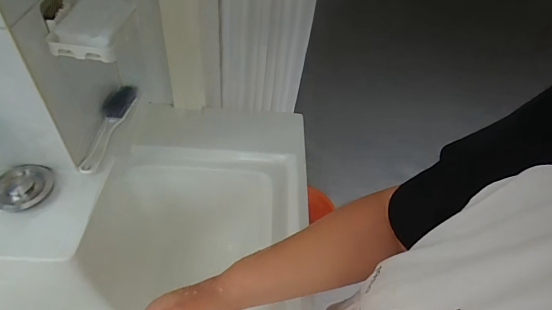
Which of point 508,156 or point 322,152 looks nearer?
point 508,156

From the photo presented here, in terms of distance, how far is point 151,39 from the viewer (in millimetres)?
613

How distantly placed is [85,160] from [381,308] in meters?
0.500

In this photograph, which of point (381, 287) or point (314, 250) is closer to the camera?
point (381, 287)

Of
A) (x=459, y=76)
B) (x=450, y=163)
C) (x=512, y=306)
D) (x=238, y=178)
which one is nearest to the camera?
(x=512, y=306)

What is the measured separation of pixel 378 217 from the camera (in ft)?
1.324

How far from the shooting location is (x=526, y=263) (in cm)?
19.3

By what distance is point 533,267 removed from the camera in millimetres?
189

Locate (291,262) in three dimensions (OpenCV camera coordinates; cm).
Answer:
(1.8, 12.1, 40.5)

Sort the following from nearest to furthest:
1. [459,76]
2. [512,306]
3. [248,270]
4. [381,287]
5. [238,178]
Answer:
1. [512,306]
2. [381,287]
3. [248,270]
4. [238,178]
5. [459,76]

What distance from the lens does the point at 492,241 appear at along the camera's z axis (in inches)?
8.65

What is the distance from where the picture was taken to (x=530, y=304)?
182 mm

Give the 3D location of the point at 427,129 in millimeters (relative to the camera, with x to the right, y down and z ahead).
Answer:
(774, -129, 1833)

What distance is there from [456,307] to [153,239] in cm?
50.4

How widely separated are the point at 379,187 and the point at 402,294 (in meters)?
1.891

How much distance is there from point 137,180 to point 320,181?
1328 mm

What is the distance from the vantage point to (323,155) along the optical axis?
174.0 cm

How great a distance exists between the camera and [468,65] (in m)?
1.455

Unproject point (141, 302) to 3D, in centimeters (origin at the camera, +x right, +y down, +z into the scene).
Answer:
(-22.1, 24.1, 58.9)

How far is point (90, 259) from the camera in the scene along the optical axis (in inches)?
22.24

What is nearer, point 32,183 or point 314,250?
point 314,250

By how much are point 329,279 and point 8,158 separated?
1.672 ft

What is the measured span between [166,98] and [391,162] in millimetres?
1485
